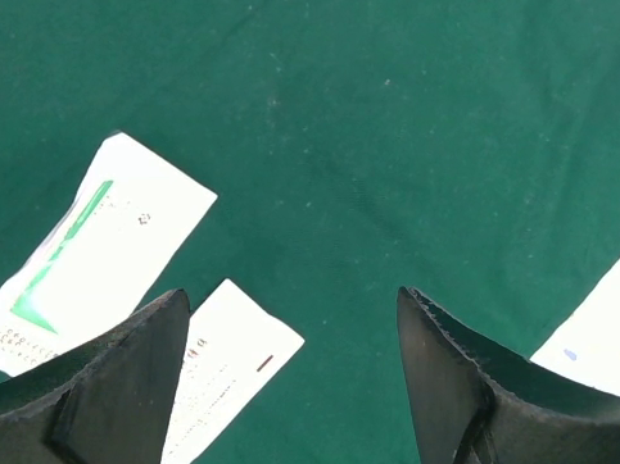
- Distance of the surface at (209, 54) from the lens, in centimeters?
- 24 cm
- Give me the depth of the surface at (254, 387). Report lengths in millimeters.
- 288 mm
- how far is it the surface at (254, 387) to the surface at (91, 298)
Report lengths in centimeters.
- 10 cm
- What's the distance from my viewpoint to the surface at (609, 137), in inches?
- 13 in
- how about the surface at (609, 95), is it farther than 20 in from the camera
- no
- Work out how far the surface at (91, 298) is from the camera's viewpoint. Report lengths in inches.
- 10 in
